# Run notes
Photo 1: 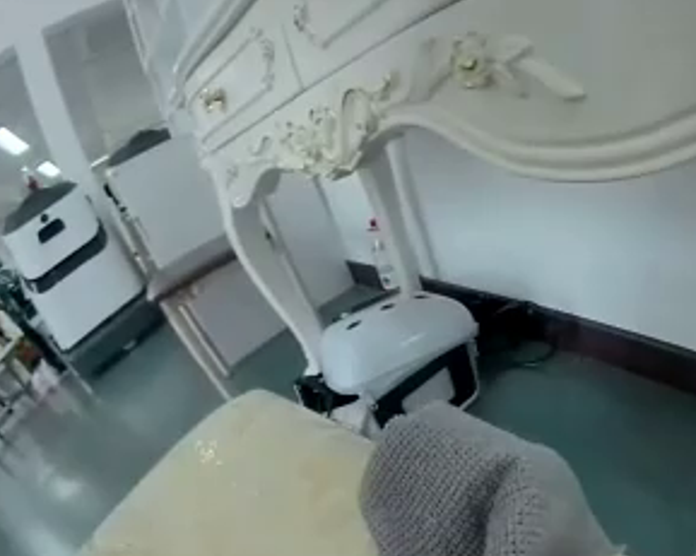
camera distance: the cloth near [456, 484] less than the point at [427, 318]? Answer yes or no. Yes.
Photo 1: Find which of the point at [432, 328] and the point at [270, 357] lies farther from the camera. The point at [270, 357].
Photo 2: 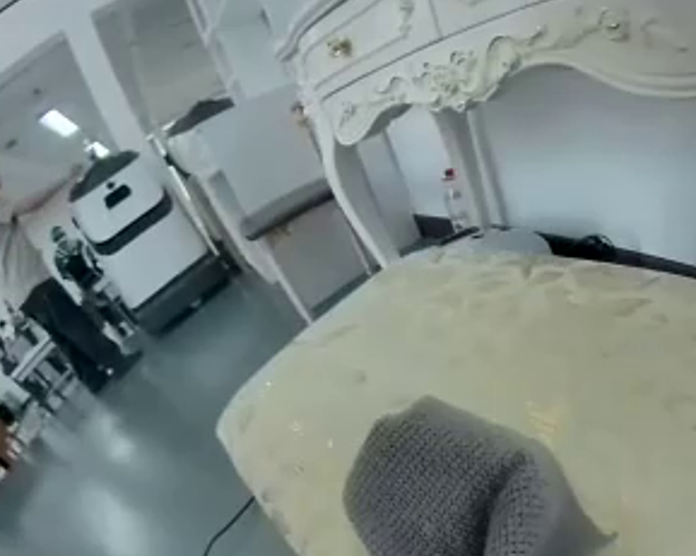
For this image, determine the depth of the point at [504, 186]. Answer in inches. Approx. 41.6 inches.
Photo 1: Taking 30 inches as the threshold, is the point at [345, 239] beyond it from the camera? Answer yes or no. Yes.
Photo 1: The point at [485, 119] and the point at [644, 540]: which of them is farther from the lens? The point at [644, 540].
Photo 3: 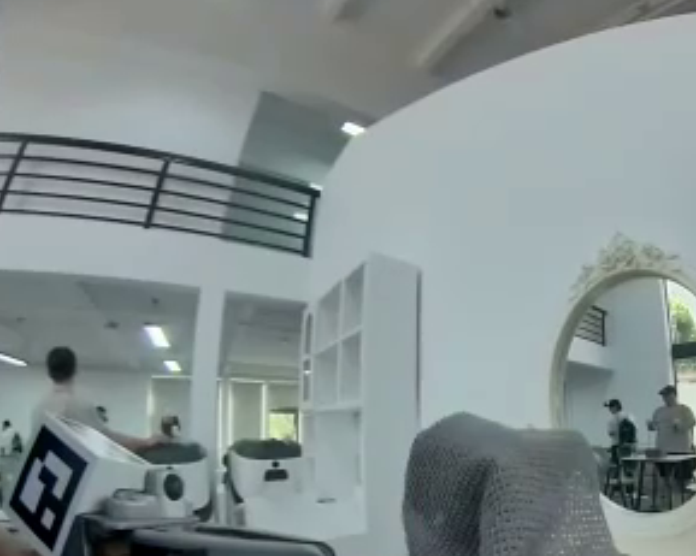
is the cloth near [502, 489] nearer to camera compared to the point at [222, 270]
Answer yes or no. Yes.
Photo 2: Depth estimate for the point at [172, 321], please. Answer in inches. Approx. 95.0 inches.
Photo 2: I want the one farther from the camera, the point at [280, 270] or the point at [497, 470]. The point at [280, 270].
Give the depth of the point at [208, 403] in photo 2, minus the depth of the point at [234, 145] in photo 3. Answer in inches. -114.4 inches.
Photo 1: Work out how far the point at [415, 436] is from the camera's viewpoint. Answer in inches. Approx. 4.3 inches.
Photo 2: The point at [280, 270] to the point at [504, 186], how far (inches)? Approx. 26.9 inches.
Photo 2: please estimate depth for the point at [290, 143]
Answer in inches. Approx. 53.2 inches.
